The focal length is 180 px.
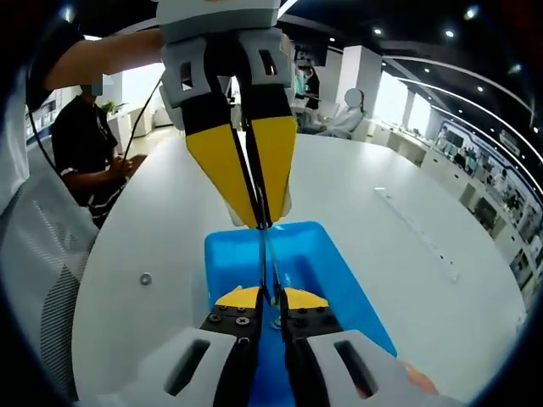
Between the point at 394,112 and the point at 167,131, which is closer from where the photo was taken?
the point at 167,131

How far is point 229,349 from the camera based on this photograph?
0.145 feet

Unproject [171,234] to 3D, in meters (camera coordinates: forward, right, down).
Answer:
(0.217, -0.140, 0.037)

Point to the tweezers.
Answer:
(263, 249)

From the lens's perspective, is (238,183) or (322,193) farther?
(322,193)

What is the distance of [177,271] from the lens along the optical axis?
0.577ft

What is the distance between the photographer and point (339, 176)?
1.375ft

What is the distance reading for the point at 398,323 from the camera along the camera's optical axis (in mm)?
139

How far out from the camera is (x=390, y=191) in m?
0.404

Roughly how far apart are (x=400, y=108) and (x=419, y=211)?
527.3 cm

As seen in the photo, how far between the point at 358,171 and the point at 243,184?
0.481 meters

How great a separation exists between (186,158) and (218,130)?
41.1 cm

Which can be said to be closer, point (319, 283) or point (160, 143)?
point (319, 283)

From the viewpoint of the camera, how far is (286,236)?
0.187m

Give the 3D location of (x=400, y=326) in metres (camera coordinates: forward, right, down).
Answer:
(0.135, 0.150, 0.141)

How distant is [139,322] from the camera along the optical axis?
0.114m

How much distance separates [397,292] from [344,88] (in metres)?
4.454

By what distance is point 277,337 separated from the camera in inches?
5.21
